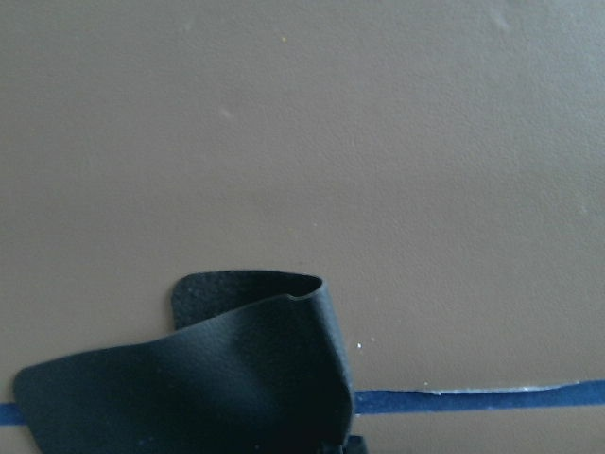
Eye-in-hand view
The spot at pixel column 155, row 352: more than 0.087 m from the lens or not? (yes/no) yes
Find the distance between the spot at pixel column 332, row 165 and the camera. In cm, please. 15.1 cm
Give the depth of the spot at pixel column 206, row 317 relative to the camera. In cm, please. 16.0 cm
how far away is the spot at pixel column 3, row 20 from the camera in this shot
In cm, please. 14.6 cm
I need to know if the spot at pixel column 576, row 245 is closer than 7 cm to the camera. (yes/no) no
